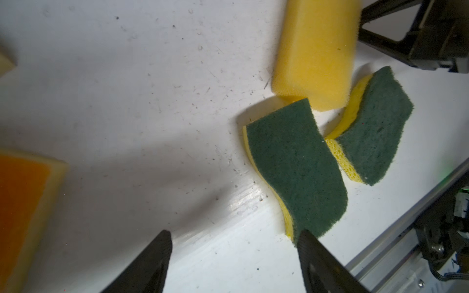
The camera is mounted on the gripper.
Query: Which vertical adjustment, up or down in the camera picture, aims the jaws straight at the green-topped sponge seen at column 292, row 159?
A. up B. down
Result: A. up
Query: Is it a move to the right to line the TCP up with the green-topped sponge seen at column 292, row 159?
A. Yes B. No
Result: A. Yes
Query: My fingers need to get to the yellow sponge seen at column 320, row 34. Left or right, up or down, forward or back, by how much each?
A. left by 0.079 meters; down by 0.103 meters; forward by 0.110 meters B. left by 0.079 meters; up by 0.103 meters; forward by 0.110 meters C. right by 0.079 meters; down by 0.103 meters; forward by 0.110 meters D. right by 0.079 meters; up by 0.103 meters; forward by 0.110 meters
Result: D. right by 0.079 meters; up by 0.103 meters; forward by 0.110 meters
